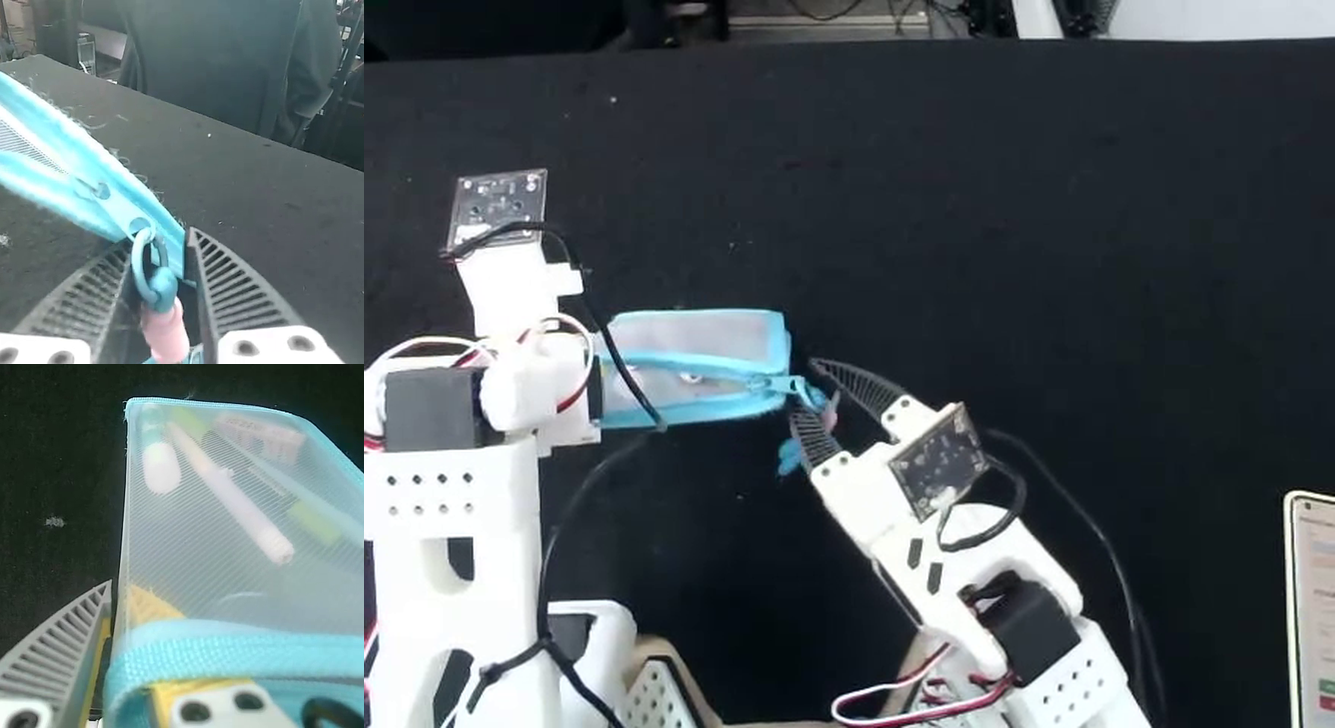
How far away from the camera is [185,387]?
25.4 centimetres

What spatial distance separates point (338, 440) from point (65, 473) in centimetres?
20.5

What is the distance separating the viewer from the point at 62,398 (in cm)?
24.3

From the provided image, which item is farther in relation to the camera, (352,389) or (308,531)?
(352,389)

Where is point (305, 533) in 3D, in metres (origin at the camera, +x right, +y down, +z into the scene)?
(0.074, -0.008, 0.218)

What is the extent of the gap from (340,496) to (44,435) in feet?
0.673

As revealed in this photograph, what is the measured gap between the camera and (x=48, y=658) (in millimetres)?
91

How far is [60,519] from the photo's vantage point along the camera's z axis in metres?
0.251

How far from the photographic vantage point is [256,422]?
0.238 m

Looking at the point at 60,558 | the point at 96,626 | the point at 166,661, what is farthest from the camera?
the point at 60,558

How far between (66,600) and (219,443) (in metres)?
0.160

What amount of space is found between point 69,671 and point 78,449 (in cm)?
19.6

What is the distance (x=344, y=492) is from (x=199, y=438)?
0.098 m

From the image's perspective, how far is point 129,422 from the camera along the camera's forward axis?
24.7 centimetres

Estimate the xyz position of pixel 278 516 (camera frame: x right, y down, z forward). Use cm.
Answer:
(6.0, -1.8, 22.1)

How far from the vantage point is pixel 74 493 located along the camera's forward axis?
0.821 ft

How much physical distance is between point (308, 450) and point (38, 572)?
21.0 cm

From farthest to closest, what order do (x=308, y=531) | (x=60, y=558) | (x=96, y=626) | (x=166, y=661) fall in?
(x=60, y=558) → (x=308, y=531) → (x=96, y=626) → (x=166, y=661)

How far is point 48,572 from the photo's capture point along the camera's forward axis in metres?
0.253

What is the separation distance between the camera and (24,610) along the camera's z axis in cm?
25.4

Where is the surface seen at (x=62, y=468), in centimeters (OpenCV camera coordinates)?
(-8.8, -5.7, 24.8)
